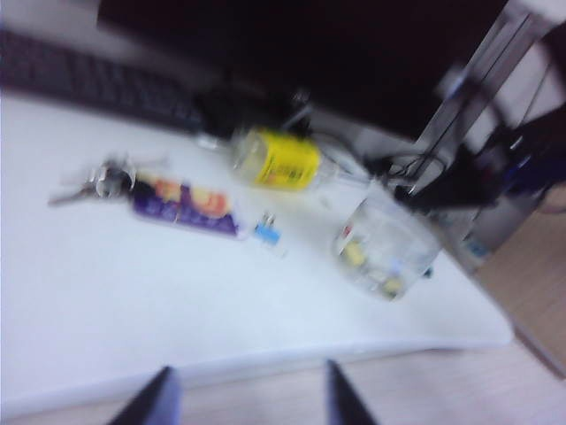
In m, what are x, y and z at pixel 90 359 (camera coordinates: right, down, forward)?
(-0.116, 0.085, 0.234)

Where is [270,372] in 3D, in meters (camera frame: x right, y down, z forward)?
(-0.018, 0.136, 0.346)

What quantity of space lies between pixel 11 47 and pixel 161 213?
0.835 ft

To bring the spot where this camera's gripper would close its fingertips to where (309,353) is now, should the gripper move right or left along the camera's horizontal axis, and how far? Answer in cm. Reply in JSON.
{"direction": "right", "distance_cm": 2.4}

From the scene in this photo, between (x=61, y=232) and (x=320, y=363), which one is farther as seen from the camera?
(x=320, y=363)

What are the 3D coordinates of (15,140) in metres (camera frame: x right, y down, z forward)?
(-0.238, -0.063, 0.348)

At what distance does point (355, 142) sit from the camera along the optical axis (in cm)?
83.7

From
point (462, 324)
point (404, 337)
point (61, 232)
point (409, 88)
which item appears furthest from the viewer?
point (409, 88)

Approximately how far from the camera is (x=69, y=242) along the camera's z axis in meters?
0.291

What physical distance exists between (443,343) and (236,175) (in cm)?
30.0

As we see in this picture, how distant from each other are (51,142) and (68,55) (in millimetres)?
157

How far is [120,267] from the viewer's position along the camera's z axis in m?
0.296

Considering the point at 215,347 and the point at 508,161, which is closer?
the point at 215,347

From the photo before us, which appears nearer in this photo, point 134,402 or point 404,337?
point 134,402

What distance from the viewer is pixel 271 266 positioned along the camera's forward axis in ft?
1.265

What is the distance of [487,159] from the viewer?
0.355m

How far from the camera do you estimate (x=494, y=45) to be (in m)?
0.847

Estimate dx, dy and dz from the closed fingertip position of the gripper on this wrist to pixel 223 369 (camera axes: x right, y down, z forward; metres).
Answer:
(-0.038, 0.071, 0.185)

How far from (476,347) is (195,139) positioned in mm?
424

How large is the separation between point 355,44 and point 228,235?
0.350 m

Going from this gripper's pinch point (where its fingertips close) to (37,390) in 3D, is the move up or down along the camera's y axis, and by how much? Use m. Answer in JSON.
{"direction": "down", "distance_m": 0.054}

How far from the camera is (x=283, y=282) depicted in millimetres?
375

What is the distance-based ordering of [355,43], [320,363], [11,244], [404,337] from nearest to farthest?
[11,244] → [320,363] → [404,337] → [355,43]

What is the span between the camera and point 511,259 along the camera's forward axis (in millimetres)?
677

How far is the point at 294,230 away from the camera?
1.505ft

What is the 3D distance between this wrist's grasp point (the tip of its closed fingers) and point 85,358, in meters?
0.182

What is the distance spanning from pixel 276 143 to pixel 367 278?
0.190 m
